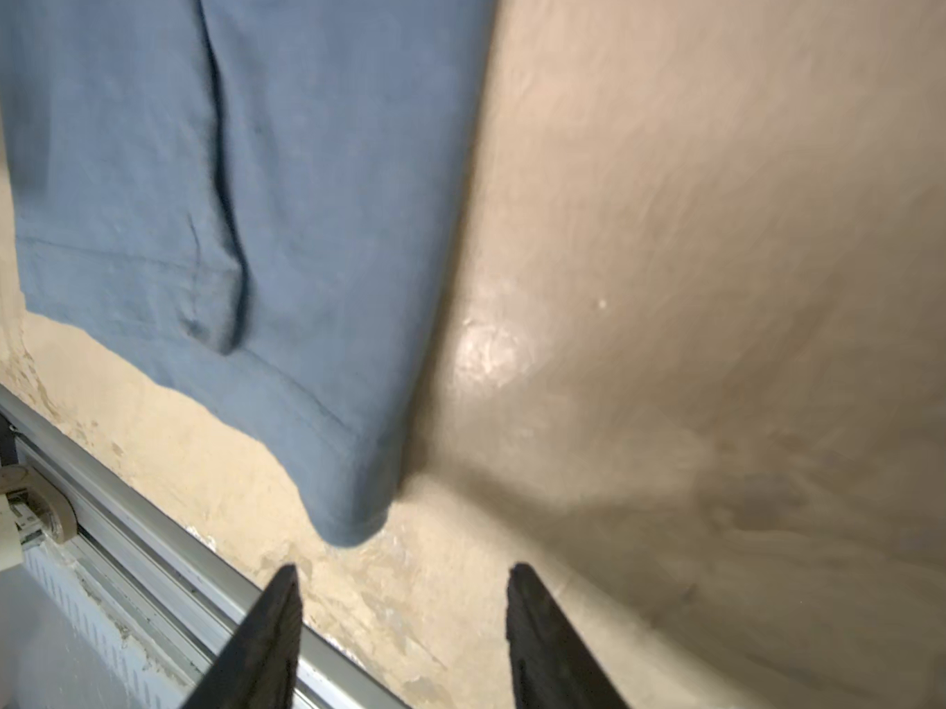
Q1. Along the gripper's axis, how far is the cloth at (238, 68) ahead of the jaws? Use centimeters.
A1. ~6.1cm

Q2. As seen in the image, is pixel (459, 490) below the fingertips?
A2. no

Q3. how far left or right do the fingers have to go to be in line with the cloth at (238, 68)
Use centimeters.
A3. 3.7cm to the left

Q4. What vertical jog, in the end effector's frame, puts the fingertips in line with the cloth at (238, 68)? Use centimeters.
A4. 8.9cm up

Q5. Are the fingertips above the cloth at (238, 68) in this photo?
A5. no

